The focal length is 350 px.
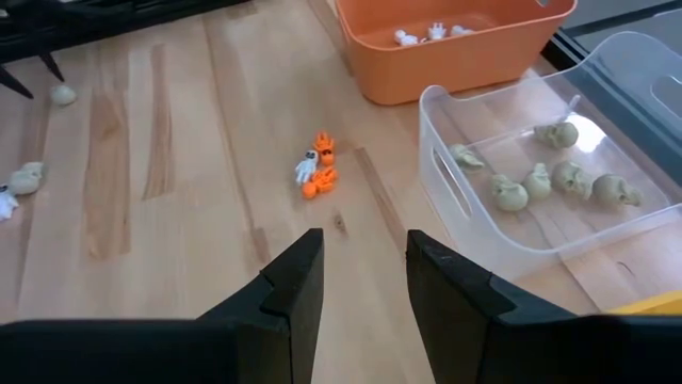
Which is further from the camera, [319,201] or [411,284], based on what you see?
[319,201]

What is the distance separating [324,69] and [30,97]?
1.078ft

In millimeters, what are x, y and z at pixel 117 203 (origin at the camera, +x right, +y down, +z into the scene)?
(-200, 12, 313)

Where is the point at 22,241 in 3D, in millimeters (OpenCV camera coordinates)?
(-273, 45, 298)

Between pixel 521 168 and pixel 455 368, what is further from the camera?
pixel 521 168

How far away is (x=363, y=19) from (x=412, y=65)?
0.437 ft

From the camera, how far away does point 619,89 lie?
0.299 meters

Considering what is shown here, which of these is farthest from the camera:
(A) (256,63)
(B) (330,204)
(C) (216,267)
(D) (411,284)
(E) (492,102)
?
(A) (256,63)

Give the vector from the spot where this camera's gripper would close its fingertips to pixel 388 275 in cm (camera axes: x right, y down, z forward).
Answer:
(2.8, 4.6, 15.2)

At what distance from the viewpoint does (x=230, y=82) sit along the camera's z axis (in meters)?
0.390

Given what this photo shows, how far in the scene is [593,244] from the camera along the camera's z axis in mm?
261

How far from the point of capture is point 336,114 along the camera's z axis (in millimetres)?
353

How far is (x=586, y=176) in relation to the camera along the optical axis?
0.888ft

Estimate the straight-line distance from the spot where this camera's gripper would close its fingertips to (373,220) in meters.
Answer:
0.179

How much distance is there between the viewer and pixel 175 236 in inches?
11.47

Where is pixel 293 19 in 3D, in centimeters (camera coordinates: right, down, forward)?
(-5.7, -22.0, 44.5)

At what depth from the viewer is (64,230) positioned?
30.1 centimetres

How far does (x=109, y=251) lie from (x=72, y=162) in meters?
0.120

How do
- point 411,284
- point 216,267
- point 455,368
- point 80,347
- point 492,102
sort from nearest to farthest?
point 80,347 → point 455,368 → point 411,284 → point 216,267 → point 492,102

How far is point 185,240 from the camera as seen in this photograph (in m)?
0.289

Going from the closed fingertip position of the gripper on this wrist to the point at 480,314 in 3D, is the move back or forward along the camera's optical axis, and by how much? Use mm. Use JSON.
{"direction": "back", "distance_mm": 47}

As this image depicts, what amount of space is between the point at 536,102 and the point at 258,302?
36.6cm

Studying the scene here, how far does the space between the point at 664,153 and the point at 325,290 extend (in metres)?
0.300

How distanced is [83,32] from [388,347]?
51.6 centimetres

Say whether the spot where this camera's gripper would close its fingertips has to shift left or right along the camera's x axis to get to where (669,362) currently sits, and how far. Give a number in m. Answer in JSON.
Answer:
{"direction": "right", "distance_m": 0.024}

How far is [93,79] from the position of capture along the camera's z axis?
0.410m

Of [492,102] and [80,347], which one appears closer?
[80,347]
